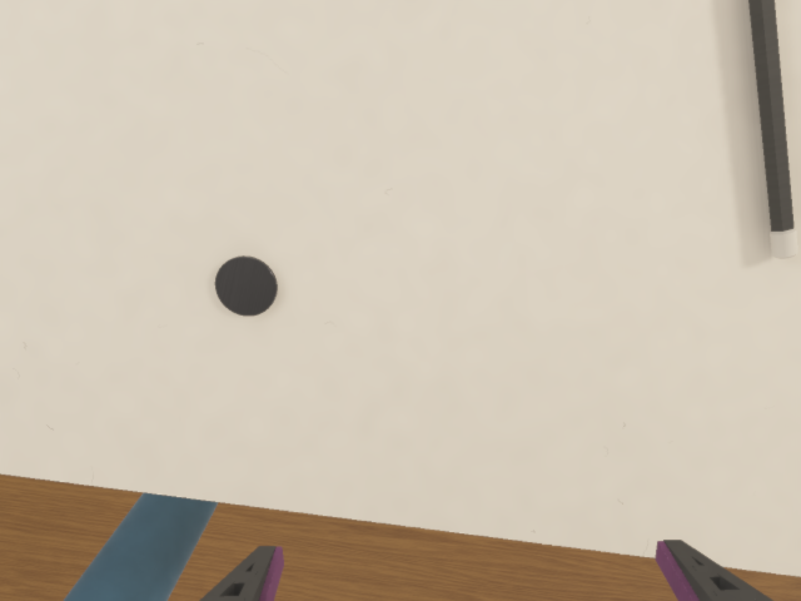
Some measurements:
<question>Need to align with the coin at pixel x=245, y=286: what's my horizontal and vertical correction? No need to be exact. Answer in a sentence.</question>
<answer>That's 7cm left and 4cm up.</answer>
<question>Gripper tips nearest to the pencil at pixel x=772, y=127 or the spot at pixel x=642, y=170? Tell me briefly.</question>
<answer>closer: the spot at pixel x=642, y=170</answer>
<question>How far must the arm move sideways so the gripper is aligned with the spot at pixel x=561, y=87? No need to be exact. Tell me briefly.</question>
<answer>For the spot at pixel x=561, y=87: 3cm right.</answer>
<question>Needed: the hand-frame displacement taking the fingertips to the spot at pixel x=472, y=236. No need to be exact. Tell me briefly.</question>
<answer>Approximately 1cm right, 6cm up and 9cm forward.</answer>
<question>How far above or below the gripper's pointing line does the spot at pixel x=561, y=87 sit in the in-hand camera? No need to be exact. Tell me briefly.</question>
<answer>Just 11cm up.</answer>
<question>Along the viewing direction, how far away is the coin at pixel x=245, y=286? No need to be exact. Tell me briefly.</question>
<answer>Roughly 20cm from the viewpoint.</answer>
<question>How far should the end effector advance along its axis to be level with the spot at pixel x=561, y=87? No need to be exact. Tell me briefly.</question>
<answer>Roughly 9cm.</answer>
